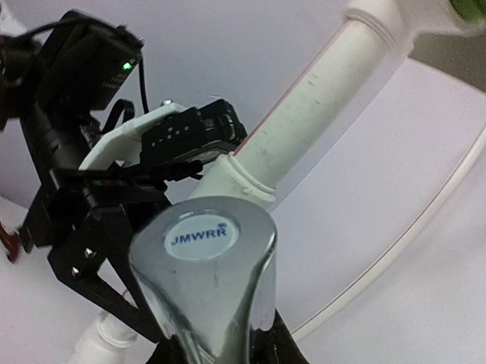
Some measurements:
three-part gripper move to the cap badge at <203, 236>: 0.9 cm left, then 3.2 cm up, then 0.6 cm forward
